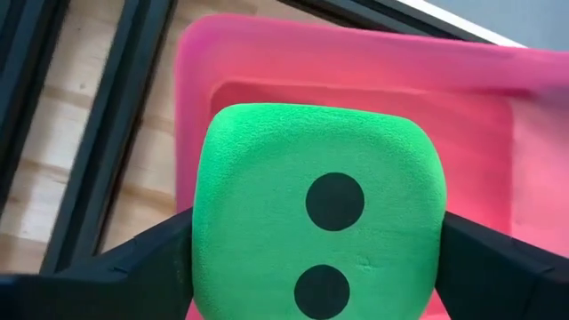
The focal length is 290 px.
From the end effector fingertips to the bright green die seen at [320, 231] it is 2.7 cm.
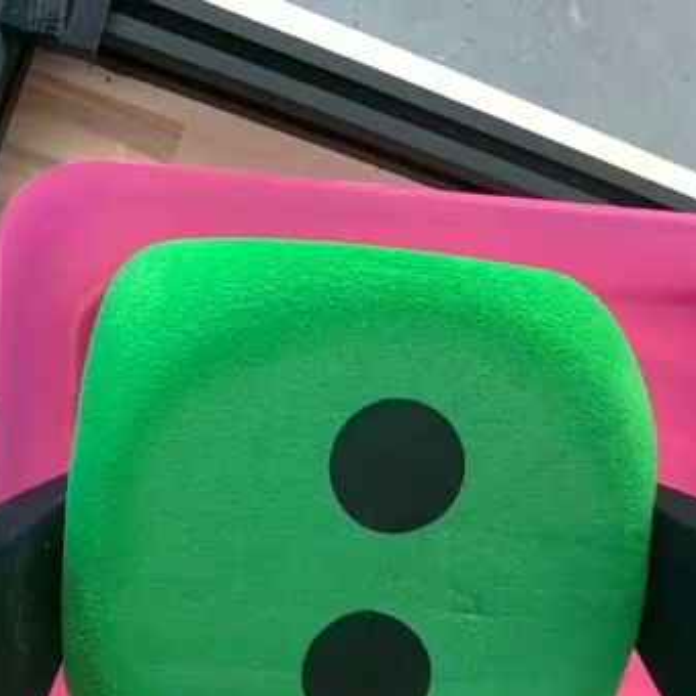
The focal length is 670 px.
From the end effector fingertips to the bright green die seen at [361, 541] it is 2.5 cm.
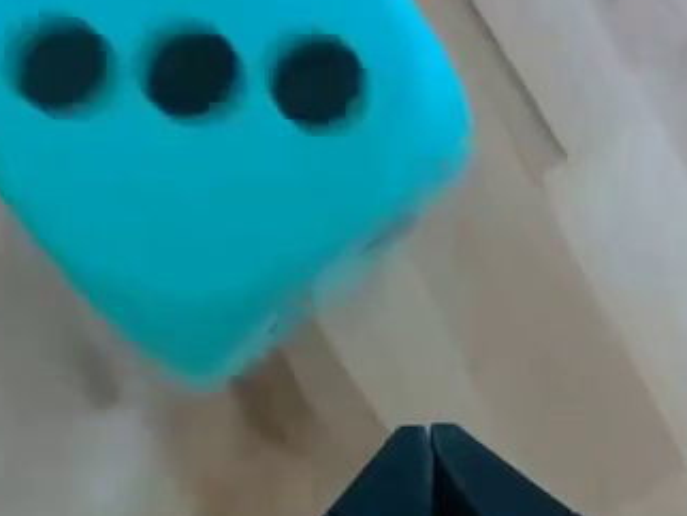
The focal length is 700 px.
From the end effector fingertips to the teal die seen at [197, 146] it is 6.9 cm.
